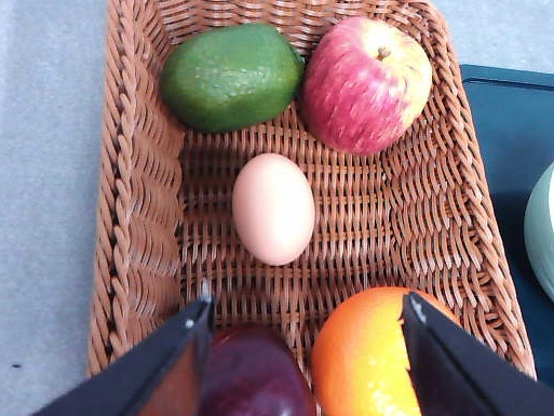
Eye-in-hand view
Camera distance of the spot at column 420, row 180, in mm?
about 292 mm

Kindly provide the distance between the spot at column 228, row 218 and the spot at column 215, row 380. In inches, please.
about 4.1 in

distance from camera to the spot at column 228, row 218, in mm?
about 280 mm

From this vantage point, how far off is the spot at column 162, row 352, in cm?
about 9.8 cm

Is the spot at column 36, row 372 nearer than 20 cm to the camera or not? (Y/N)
N

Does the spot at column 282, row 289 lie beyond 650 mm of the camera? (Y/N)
N

